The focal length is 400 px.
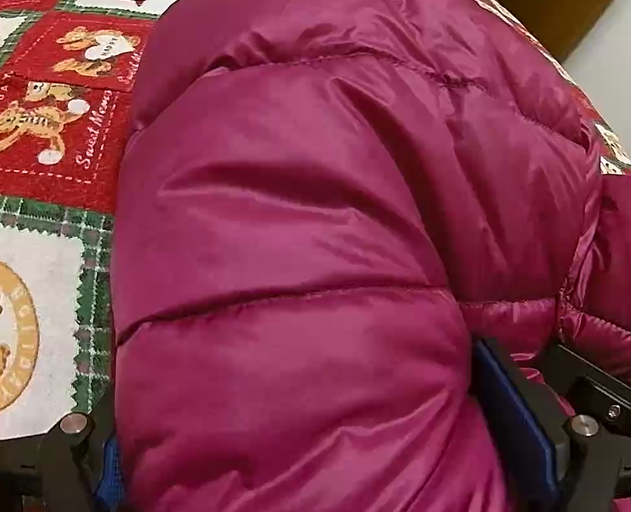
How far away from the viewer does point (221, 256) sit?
77 millimetres

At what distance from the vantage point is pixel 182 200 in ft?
0.269

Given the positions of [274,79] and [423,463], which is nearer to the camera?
[423,463]

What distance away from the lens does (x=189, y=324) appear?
0.074 metres

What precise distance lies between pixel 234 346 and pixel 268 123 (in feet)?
0.156

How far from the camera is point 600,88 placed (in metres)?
1.492

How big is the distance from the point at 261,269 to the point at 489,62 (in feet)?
0.320

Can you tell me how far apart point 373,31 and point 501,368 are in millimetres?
97

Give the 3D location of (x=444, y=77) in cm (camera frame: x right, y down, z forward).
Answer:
(3.7, -5.0, 10.2)

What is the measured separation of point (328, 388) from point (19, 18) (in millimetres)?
252

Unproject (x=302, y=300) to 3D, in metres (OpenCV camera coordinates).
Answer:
(-0.002, 0.008, 0.076)

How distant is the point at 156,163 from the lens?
89 mm

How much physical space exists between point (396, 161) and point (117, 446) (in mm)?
92

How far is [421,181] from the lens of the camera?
3.77 inches

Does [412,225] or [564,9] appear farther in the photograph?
[564,9]

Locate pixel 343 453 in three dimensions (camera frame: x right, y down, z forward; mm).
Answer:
(5, 35, 65)

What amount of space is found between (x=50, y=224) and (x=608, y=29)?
2295 mm

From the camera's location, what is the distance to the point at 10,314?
0.094 metres

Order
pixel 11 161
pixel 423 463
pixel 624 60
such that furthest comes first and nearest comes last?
pixel 624 60 → pixel 11 161 → pixel 423 463

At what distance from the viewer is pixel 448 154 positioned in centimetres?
9.7

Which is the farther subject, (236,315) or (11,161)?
(11,161)

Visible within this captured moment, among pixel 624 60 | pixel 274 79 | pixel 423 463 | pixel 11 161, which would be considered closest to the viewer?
pixel 423 463

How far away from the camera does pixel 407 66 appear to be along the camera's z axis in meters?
0.099
